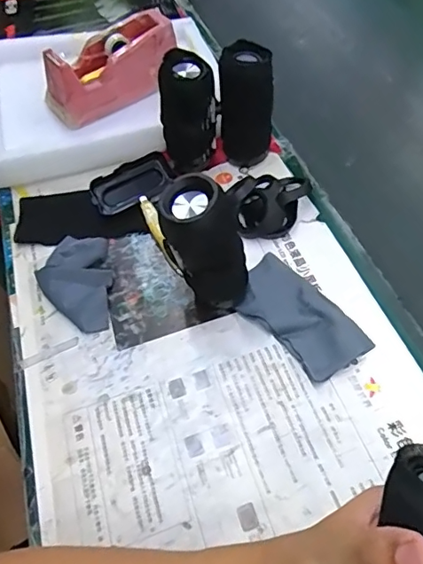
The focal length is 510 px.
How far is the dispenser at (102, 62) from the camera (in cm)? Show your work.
Endpoints: (45, 96), (177, 43)
Real span ≈ 20.7 cm
Span in pixels = √((177 - 45)² + (96 - 43)²) = 142 px
Depth = focal length · real span / span in pixels = 510 · 20.7 / 142 = 74.3 cm
